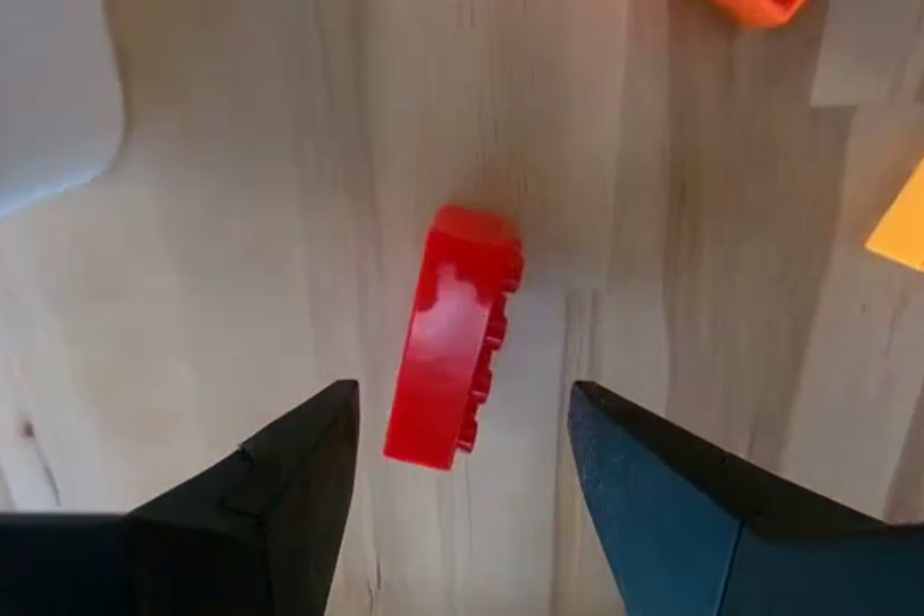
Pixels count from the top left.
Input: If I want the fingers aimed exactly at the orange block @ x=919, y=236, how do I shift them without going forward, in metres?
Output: Right by 0.102 m, up by 0.029 m.
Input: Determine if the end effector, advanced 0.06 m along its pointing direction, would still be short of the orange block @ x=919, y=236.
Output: No.
